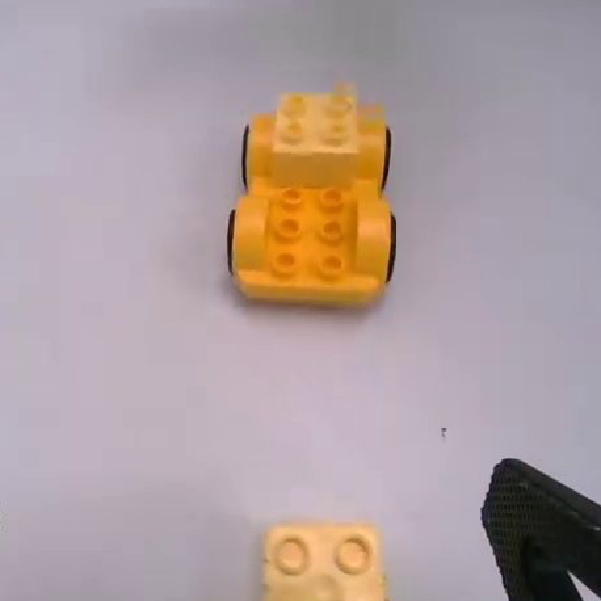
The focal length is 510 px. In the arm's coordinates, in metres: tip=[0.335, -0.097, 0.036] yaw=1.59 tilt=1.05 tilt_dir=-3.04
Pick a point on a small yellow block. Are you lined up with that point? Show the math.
Small yellow block: pixel (323, 567)
Going straight down, the gripper lands at: (269, 539)
Error right in the image ≈ 0.013 m
Error up in the image ≈ -0.007 m
Image right, in the arm's axes = (cos(yaw), sin(yaw)) = (cos(1.59), sin(1.59)) = (-0.019, 1.000)
Image up, in the arm's axes = (-sin(yaw), cos(yaw)) = (-1.000, -0.019)
Move = error right × image right + error up × image up = 0.013 × (-0.019, 1.000) + (-0.007) × (-1.000, -0.019) = (0.007, 0.013) m
New position = tip + move = (0.335, -0.097) + (0.007, 0.013) = (0.342, -0.084) m
Distance to move = √(0.007² + 0.013²) = 0.015 m
Lined up (within 0.02 m)? 0.015 < 0.02, so yes
